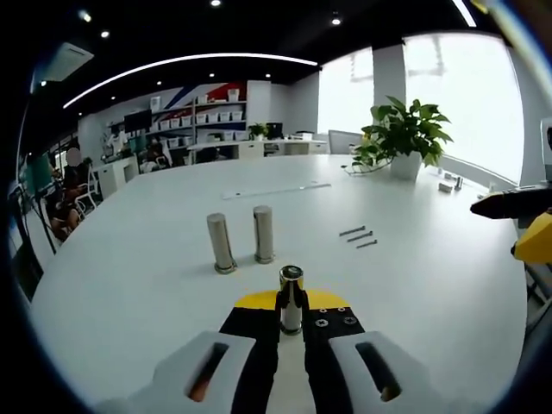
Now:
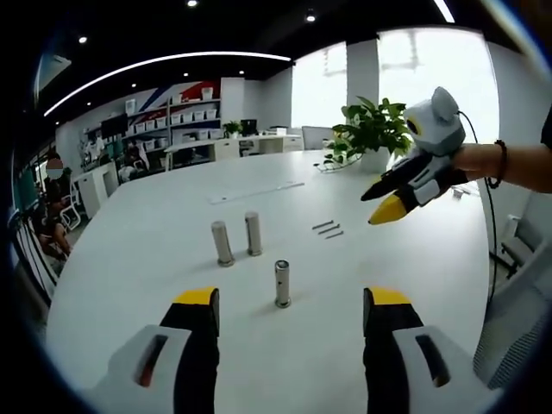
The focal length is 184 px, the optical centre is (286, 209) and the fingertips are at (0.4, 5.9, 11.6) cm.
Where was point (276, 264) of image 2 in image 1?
[282, 270]
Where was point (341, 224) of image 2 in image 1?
[374, 232]
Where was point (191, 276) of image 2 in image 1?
[187, 279]
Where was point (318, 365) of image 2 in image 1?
out of view
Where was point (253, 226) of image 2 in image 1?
[263, 225]
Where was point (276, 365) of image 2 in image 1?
out of view
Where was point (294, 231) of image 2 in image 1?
[318, 237]
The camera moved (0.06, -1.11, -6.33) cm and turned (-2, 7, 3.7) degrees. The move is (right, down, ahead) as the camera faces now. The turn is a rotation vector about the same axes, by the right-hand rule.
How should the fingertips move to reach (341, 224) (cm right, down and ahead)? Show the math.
Match in image 1: (374, 232)
Lens distortion: small
Without the rotation = (374, 232) rotated by (2, -7, -3.7) degrees = (349, 220)
Shift in x = 349 − 341 = 8 px, too small to triangulate
Depth by eye ≈ 35.4 cm
Right of the camera ≈ 11.0 cm
Down from the camera ≈ 3.0 cm
Offset = (right, down, depth) − fingertips = (11.0, 3.0, 35.4) − (0.4, 5.9, 11.6) = (10.6, -2.9, 23.8) cm
Is that point where the fingertips would close? no
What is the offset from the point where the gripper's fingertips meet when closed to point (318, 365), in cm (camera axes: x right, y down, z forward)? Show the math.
Match in image 1: out of view, so can't triangulate
Depth by eye ≈ 12.1 cm
Right of the camera ≈ 2.9 cm
Down from the camera ≈ 14.3 cm
Offset = (right, down, depth) − fingertips = (2.9, 14.3, 12.1) − (0.4, 5.9, 11.6) = (2.5, 8.4, 0.5) cm
Is that point where the fingertips would close? no
